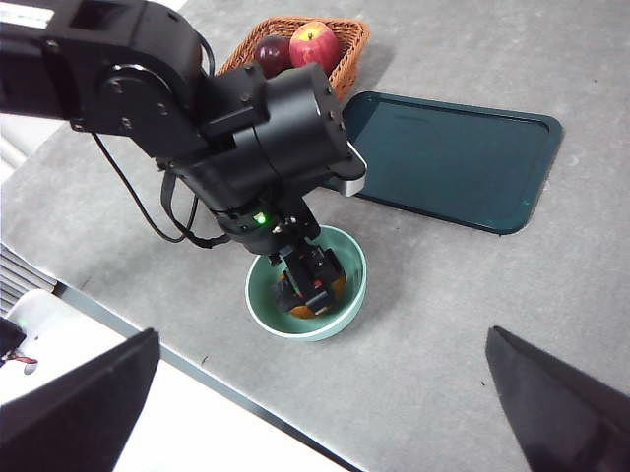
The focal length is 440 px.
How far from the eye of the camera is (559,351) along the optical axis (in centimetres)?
37.5

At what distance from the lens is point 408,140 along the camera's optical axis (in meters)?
0.547

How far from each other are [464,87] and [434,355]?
35.6cm

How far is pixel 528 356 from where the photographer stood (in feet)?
0.334

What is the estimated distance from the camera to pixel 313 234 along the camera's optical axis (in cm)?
39.0

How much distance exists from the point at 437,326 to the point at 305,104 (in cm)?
25.2

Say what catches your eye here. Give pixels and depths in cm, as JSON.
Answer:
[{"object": "dark green plate", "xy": [449, 157], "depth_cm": 51.5}]

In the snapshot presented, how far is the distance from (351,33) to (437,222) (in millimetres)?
308

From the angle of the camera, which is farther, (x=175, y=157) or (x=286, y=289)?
(x=286, y=289)

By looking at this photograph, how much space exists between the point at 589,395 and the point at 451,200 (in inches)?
16.27

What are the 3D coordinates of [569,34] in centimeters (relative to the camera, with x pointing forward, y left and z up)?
(57.2, -31.7, 25.8)

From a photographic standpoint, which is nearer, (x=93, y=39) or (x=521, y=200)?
(x=93, y=39)

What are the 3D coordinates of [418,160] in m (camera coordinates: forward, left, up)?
(0.524, -0.113, 0.088)

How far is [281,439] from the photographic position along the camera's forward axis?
1.313 ft

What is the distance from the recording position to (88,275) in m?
0.577

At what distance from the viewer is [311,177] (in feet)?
1.030

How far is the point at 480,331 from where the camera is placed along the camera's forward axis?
402 millimetres

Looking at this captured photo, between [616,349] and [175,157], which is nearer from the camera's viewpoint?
[175,157]
